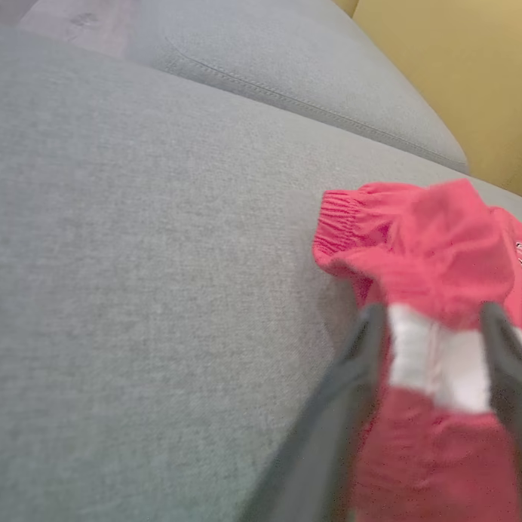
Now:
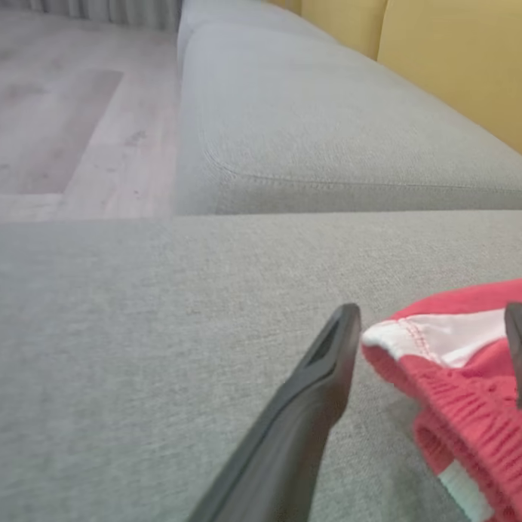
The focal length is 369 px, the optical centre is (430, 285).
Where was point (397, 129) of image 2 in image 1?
[341, 69]
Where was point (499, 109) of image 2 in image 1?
[444, 88]
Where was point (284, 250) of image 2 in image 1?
[211, 99]
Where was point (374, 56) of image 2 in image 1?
[350, 11]
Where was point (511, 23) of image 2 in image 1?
[471, 17]
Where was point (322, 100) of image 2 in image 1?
[281, 25]
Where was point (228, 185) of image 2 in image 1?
[176, 65]
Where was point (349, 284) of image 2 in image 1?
[252, 129]
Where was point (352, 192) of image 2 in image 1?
[286, 105]
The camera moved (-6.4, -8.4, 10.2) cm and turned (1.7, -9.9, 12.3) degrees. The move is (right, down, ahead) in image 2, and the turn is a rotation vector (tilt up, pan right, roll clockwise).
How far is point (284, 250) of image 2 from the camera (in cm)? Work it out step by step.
Match in image 1: (211, 99)
Lens distortion: too large to triangulate
Depth by eye ≈ 21.9 cm
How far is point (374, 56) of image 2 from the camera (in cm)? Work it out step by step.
Match in image 1: (350, 11)
Lens distortion: too large to triangulate
Depth by eye ≈ 135.5 cm
